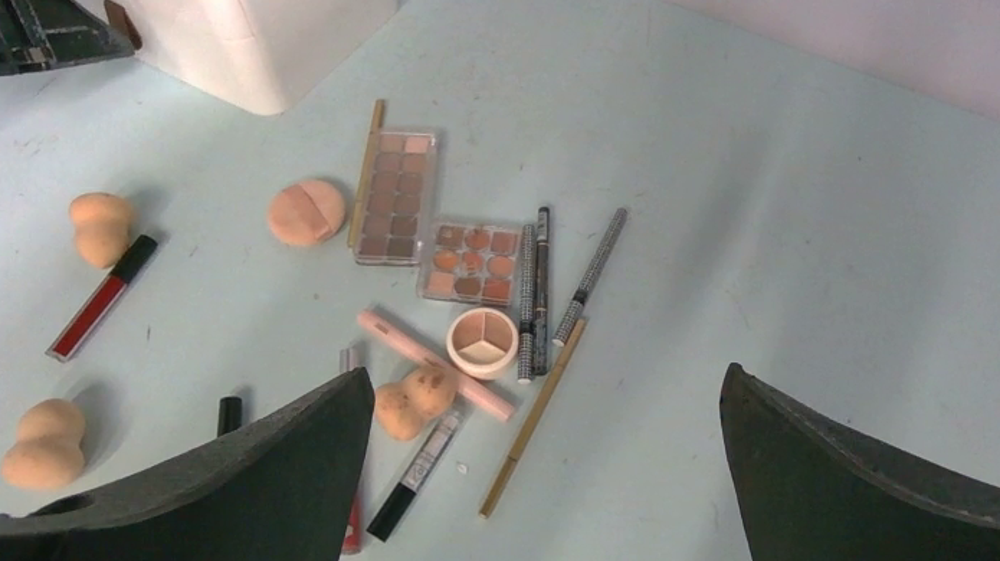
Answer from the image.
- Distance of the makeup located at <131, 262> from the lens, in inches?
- 17.6 in
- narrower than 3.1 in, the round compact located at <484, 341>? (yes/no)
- yes
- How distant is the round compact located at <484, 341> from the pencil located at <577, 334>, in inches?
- 2.6 in
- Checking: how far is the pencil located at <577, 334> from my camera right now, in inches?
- 17.5 in
